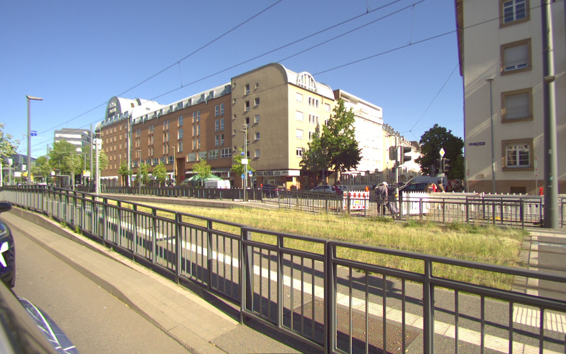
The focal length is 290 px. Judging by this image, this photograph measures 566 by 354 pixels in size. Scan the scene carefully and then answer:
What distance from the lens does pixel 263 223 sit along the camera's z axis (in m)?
11.0

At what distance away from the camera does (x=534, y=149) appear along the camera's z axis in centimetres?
1866

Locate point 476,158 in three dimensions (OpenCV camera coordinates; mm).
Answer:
(13930, -1194, 20693)

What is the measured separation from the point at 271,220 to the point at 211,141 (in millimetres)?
46956

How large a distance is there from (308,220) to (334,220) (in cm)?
111

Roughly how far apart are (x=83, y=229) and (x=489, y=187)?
23196 millimetres

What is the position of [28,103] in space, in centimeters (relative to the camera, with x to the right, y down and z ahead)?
(-1063, -300, 1249)

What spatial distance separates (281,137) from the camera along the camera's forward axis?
43.7m

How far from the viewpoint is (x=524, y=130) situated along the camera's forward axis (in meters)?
19.0

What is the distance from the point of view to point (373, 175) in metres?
67.5

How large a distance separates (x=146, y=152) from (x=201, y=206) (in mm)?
64073

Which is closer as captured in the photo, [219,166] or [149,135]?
[219,166]

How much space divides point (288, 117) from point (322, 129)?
882 cm

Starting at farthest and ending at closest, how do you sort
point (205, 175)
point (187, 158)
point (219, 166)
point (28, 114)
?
point (187, 158) → point (219, 166) → point (205, 175) → point (28, 114)

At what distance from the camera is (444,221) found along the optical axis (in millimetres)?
11095

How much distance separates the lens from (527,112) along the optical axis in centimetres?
1900

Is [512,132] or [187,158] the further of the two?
[187,158]

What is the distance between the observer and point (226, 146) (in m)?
53.5

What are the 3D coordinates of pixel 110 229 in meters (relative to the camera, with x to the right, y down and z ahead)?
(-4.30, 1.32, 7.53)

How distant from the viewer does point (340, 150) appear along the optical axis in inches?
1705

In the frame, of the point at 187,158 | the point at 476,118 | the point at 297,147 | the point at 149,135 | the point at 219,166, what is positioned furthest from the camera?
the point at 149,135

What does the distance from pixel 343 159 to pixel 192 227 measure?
35797mm

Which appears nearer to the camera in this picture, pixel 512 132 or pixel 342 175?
pixel 512 132
